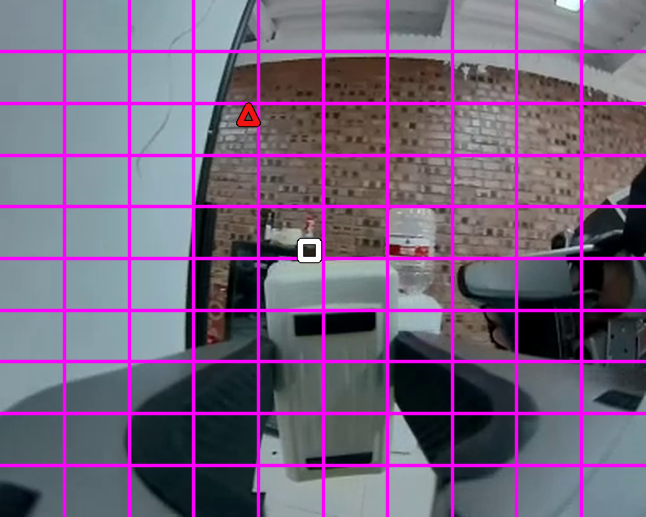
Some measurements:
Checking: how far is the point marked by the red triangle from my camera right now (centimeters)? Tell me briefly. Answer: Around 181 centimeters.
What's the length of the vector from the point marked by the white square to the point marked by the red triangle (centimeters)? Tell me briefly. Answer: ~132 centimeters
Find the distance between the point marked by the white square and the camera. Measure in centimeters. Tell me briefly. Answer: Estimated at 149 centimeters.
